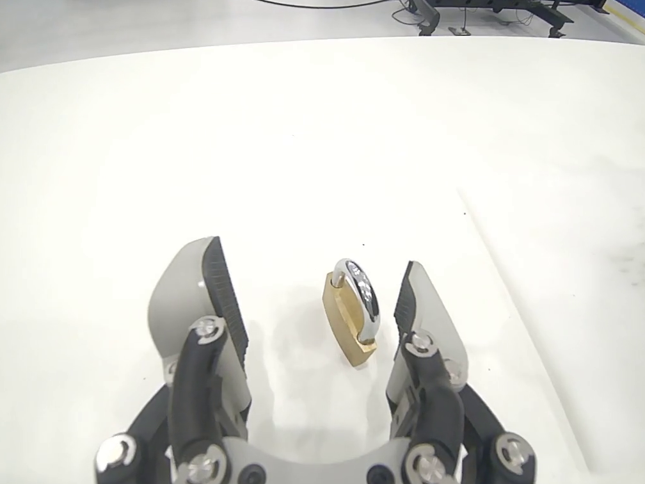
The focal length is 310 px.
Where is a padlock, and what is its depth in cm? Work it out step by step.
Location: (349, 323)
Edge pixels: (337, 263), (368, 357)
Apparent span = sqrt((368 - 337)**2 + (357 - 263)**2) = 99 px
Real span ~ 4.9 cm
Distance = focal length * real span / apparent span = 310 * 4.9 / 99 = 15.3 cm
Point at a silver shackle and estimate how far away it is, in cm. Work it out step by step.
Location: (347, 271)
Edge pixels: (339, 260), (375, 335)
Apparent span = sqrt((375 - 339)**2 + (335 - 260)**2) = 83 px
Real span ~ 3.8 cm
Distance = focal length * real span / apparent span = 310 * 3.8 / 83 = 14.2 cm
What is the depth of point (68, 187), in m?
0.22
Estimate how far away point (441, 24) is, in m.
1.93
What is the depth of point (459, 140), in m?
0.27
